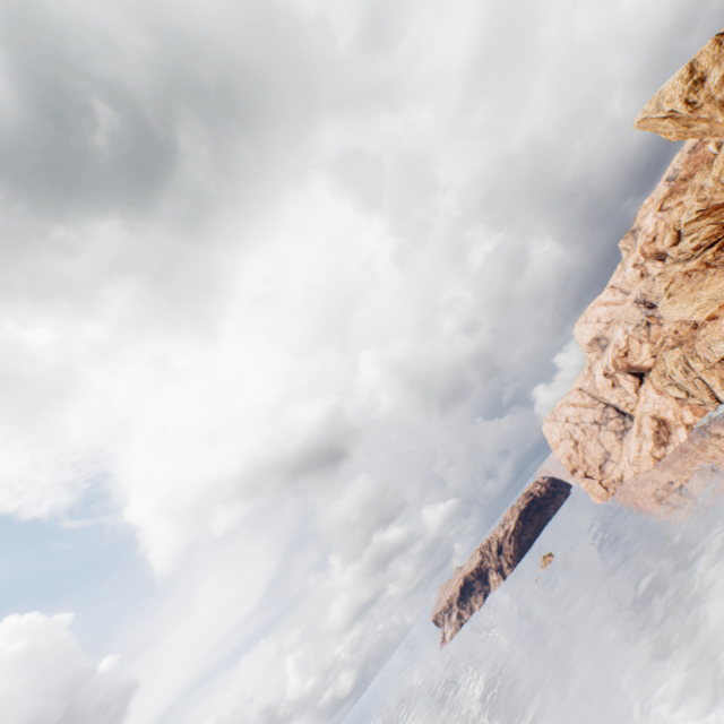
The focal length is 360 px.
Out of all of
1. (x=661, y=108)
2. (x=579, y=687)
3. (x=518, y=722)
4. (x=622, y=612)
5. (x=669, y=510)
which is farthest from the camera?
(x=669, y=510)

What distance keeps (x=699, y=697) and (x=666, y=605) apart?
17403 mm

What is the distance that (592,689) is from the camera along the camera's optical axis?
5512cm

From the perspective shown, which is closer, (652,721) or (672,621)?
(652,721)

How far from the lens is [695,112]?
49.5 meters

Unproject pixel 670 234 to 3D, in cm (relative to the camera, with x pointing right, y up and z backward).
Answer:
(6706, 2769, -7875)

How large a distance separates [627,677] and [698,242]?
265ft

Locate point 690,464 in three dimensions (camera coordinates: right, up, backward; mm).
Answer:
(71660, -22325, -78938)

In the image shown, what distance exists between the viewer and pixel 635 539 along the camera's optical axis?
254ft

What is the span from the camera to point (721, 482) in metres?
63.6

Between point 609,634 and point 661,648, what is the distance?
1516 centimetres

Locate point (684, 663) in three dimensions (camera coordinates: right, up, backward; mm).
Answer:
(38699, -36123, -43375)

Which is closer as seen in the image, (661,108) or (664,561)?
(661,108)

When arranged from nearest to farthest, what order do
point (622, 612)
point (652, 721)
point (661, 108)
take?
1. point (652, 721)
2. point (661, 108)
3. point (622, 612)

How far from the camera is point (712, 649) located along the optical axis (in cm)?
4134

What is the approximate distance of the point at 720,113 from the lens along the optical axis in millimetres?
47938

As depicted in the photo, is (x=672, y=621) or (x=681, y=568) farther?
(x=681, y=568)

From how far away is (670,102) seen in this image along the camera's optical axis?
171 feet

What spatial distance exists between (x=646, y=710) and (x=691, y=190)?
3330 inches

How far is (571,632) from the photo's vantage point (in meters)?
73.1

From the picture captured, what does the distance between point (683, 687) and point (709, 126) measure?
74752 millimetres

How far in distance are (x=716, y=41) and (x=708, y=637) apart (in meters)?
74.1

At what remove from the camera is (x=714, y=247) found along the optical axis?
75.2m
